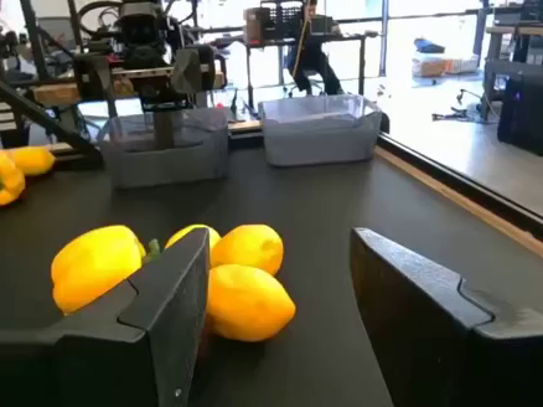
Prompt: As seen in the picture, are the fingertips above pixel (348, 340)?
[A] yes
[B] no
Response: A

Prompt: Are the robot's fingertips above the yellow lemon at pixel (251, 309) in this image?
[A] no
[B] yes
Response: B

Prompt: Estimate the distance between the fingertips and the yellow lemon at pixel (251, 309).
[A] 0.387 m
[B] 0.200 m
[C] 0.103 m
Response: B

